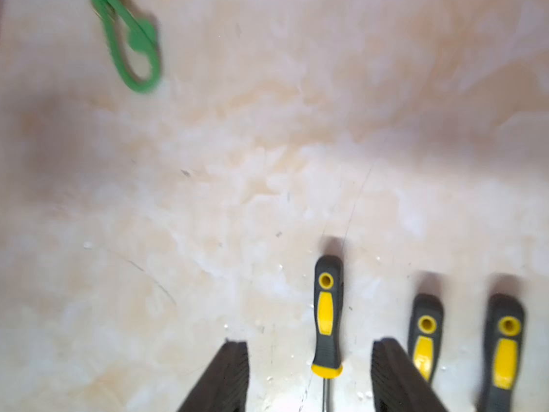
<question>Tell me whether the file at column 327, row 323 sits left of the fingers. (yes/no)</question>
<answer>no</answer>
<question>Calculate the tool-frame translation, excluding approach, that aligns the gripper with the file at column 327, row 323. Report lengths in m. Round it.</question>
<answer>0.01 to the right, 0.06 down</answer>
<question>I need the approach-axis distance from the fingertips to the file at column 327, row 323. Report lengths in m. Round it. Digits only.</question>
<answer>0.06</answer>
